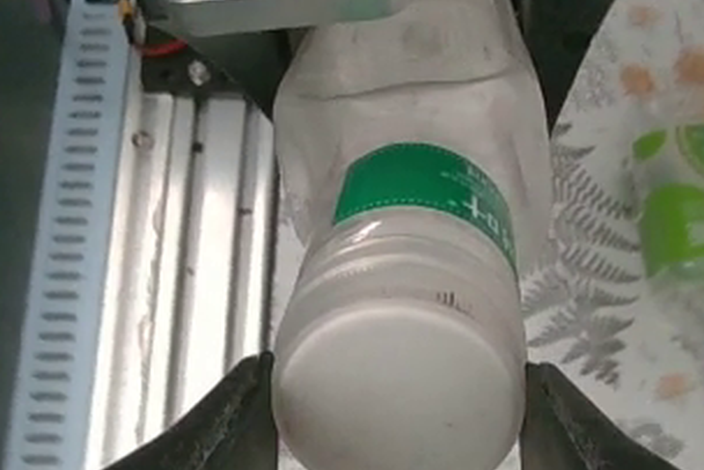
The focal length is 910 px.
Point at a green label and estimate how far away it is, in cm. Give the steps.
Position in the image: (406, 174)
Endpoints: (346, 175), (510, 217)
Size in pixels = √((510 - 346)² + (217 - 175)²) = 169 px
Physical size ≈ 3.4 cm
Distance = focal length · physical size / size in pixels = 910 · 3.4 / 169 = 18.3 cm
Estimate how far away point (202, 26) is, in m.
0.15
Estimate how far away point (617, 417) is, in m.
0.49
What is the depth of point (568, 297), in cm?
50.8
